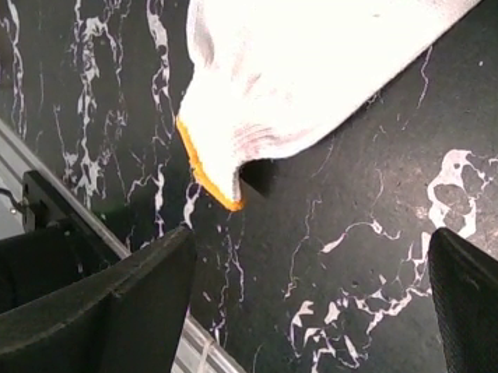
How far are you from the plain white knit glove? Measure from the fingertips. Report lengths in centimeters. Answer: 13.6 cm
